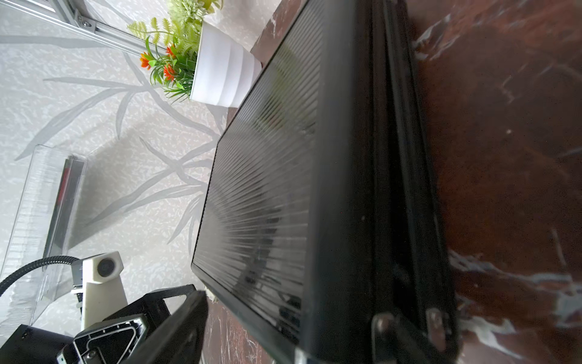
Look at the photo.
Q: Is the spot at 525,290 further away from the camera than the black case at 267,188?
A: no
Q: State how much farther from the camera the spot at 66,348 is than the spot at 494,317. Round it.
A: ~0.11 m
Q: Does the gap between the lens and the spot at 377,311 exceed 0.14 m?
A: no
